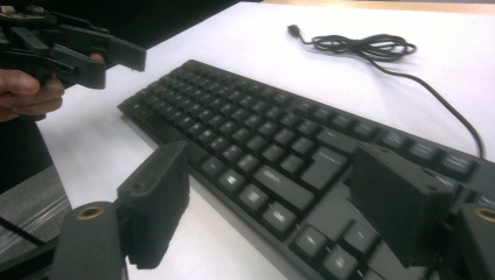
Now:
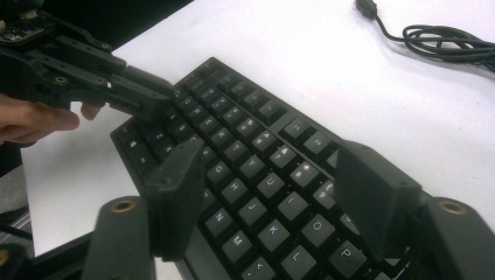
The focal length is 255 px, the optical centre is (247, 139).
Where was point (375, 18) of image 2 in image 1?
[298, 36]
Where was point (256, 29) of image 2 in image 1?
[222, 47]
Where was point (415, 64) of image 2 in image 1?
[319, 56]
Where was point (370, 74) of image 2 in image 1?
[293, 63]
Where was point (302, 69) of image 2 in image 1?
[253, 64]
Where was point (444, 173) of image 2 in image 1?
[329, 100]
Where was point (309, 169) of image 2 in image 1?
[252, 100]
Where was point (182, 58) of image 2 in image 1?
[170, 67]
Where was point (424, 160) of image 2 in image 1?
[319, 96]
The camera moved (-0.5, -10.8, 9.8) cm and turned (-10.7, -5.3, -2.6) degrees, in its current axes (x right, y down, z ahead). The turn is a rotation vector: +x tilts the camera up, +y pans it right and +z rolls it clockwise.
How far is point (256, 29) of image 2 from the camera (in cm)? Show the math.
Same point in image 1: (222, 47)
Lens distortion: small
Corrected for the turn = (222, 47) rotated by (10.7, 5.3, 2.6) degrees = (250, -12)
Disparity in y = -12 - 29 = -41 px
Pixels from centre = -12 - 139 = -151 px
Depth = (focal length · move down - pixels from centre · move ahead) / disparity = (255 · (-10.8) - (-151) · 9.8) / (-41) = (-2754 - (-1479.8)) / (-41) = -1274.2 / (-41) = 31.1 cm
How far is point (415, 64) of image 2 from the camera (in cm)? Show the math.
Same point in image 1: (319, 56)
Lens distortion: small
Corrected for the turn = (319, 56) rotated by (10.7, 5.3, 2.6) degrees = (358, 0)
Disparity in y = 0 - 64 = -64 px
Pixels from centre = 0 - 139 = -139 px
Depth = (focal length · move down - pixels from centre · move ahead) / disparity = (255 · (-10.8) - (-139) · 9.8) / (-64) = (-2754 - (-1362.2)) / (-64) = -1391.8 / (-64) = 21.7 cm
